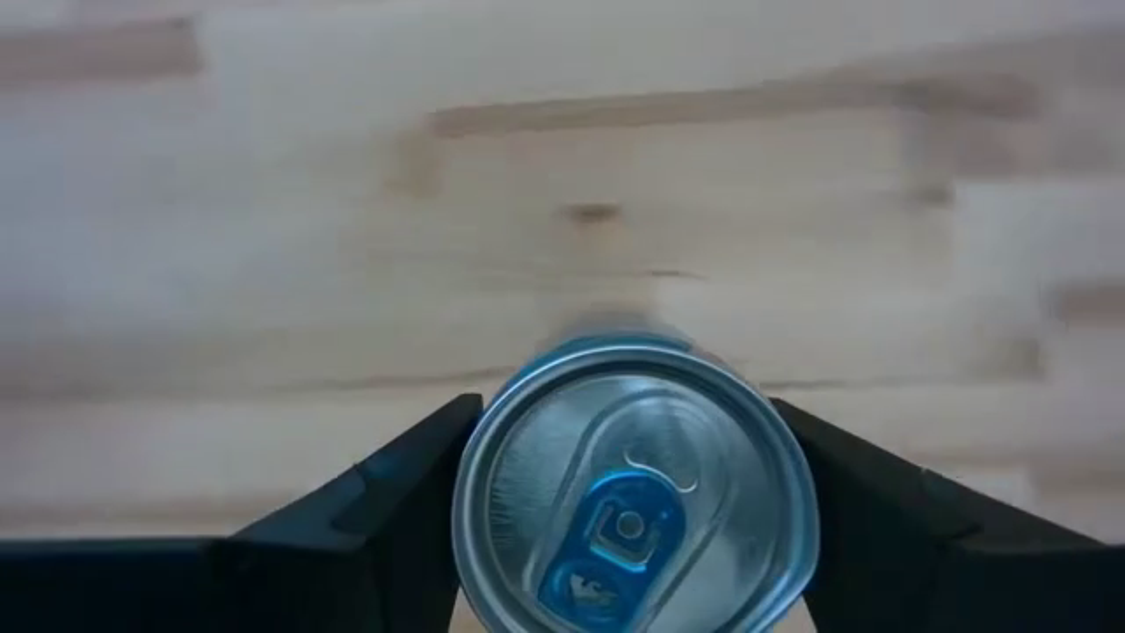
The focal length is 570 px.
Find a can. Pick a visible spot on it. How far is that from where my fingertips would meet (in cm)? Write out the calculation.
Where the fingertips would meet: at (620, 421), depth ≈ 11.0 cm
Can: at (638, 528), depth ≈ 8.1 cm
Ahead = object depth - fingertip depth = 8.1 - 11.0 = -2.9 cm
Right of the fingertips ≈ 0.0 cm
Down from the fingertips ≈ 1.0 cm
Distance = √(ahead² + right² + down²) = √((-2.9)² + 0.0² + 1.0²) = 3.1 cm
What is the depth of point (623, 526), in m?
0.081
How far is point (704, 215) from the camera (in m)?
0.247
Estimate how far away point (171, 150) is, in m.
0.251
